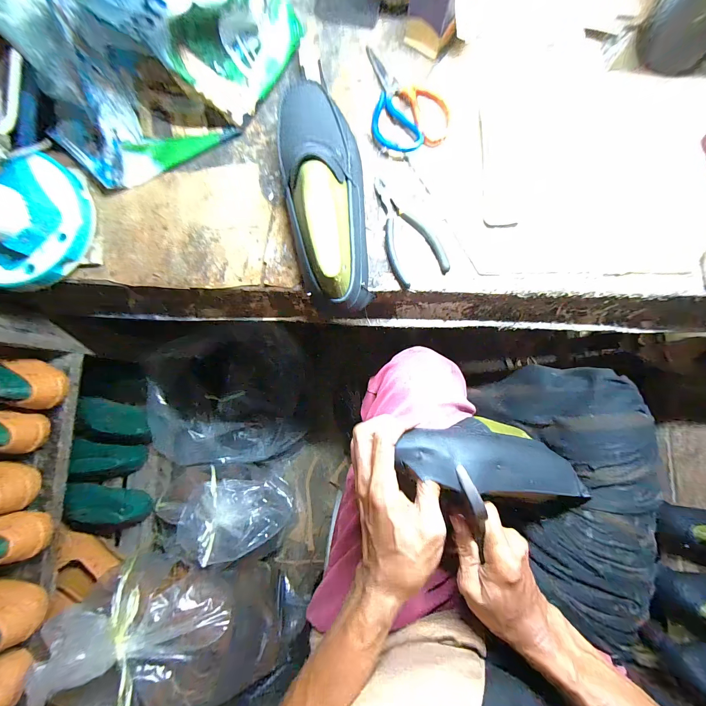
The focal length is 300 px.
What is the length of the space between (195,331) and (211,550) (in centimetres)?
48.9

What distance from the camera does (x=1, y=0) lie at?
289 millimetres

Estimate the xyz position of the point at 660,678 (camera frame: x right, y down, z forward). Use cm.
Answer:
(65.0, 68.9, 64.0)

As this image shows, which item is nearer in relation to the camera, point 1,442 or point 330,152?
point 330,152

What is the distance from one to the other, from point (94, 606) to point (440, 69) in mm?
1085

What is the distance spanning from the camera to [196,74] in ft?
1.191

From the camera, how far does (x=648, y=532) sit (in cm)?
34.9

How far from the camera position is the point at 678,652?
61.9 centimetres

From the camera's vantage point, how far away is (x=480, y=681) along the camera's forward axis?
287mm

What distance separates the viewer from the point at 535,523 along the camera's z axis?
0.395 m

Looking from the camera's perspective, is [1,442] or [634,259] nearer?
[634,259]

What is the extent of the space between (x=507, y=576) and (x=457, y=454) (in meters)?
0.120

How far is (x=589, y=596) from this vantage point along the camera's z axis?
34.4 centimetres

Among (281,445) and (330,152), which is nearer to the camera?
(330,152)

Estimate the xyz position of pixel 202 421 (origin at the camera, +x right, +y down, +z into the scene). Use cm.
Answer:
(-42.5, 19.3, 85.7)

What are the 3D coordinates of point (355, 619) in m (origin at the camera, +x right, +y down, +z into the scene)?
(0.002, 0.240, 0.273)

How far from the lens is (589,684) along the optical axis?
27.0cm

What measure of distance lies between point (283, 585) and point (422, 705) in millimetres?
622

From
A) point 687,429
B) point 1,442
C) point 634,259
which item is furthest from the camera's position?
point 687,429

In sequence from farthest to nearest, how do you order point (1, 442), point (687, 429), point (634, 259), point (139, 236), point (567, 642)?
point (687, 429) → point (1, 442) → point (139, 236) → point (634, 259) → point (567, 642)

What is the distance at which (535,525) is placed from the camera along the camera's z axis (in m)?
0.393

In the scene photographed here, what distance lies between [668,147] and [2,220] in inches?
31.69

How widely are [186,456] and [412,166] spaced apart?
85.9cm
